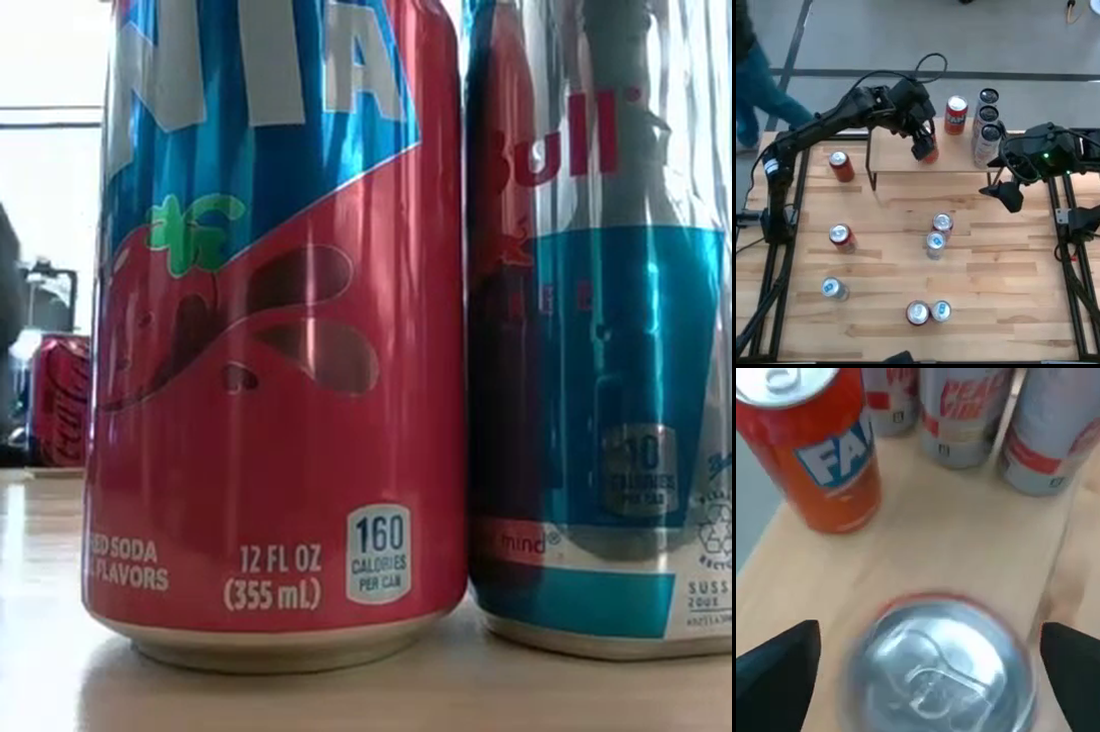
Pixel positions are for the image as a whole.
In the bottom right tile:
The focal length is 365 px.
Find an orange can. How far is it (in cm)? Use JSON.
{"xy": [811, 447], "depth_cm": 16.2}
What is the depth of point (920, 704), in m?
0.187
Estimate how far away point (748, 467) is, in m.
1.444
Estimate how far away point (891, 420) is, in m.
0.260
